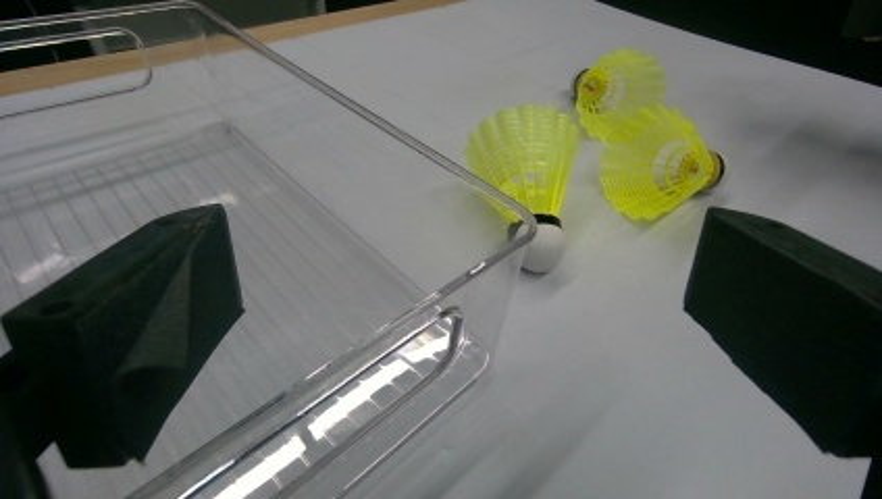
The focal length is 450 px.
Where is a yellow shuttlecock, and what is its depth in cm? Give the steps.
Pixel: (660, 165)
Opposite edges: (631, 117), (677, 204)
Size in the image = sqrt((677 - 631)**2 + (204 - 117)**2) = 98 px
Physical size ~ 5.8 cm
Depth = focal length * physical size / size in the image = 450 * 5.8 / 98 = 26.6 cm
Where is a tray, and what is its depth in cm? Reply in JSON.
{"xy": [182, 121], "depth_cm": 30.4}
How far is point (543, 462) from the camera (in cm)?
16.1
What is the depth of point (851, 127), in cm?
38.5
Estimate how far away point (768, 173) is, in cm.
32.0
